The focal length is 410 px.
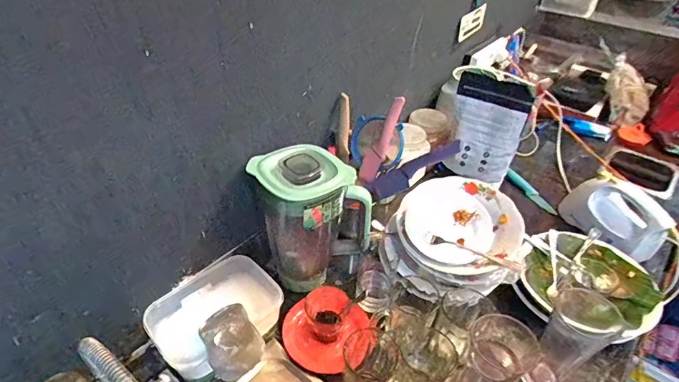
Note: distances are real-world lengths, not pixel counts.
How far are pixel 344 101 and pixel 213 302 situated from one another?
0.433m

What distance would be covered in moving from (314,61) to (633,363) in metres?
1.218

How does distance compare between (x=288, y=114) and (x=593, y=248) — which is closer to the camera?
(x=288, y=114)

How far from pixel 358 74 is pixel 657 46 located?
103.3 cm

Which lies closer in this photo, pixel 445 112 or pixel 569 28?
pixel 445 112

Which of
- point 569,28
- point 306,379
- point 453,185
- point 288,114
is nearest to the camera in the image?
point 306,379

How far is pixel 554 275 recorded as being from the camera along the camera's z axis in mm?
794

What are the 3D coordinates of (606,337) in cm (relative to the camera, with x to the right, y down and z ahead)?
(41.4, 22.9, 66.1)

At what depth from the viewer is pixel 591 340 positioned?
665 mm

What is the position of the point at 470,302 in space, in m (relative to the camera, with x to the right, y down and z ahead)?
(0.216, 0.185, 0.693)

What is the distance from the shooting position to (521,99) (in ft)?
3.006

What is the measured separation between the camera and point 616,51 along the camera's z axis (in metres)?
1.348

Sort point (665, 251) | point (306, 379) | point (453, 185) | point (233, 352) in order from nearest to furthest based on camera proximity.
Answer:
point (233, 352) < point (306, 379) < point (453, 185) < point (665, 251)

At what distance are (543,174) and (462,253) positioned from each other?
54.2cm

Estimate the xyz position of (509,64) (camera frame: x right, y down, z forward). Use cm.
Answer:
(48.5, -35.9, 124.4)

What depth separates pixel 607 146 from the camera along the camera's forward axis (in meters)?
1.274

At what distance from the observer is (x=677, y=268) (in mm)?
941

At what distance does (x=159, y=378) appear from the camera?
0.569m

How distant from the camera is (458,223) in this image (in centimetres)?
76.3

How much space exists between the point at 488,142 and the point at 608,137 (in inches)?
20.35

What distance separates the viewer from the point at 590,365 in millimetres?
682

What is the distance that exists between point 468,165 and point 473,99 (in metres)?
0.155

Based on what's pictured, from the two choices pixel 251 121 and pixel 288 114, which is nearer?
pixel 251 121
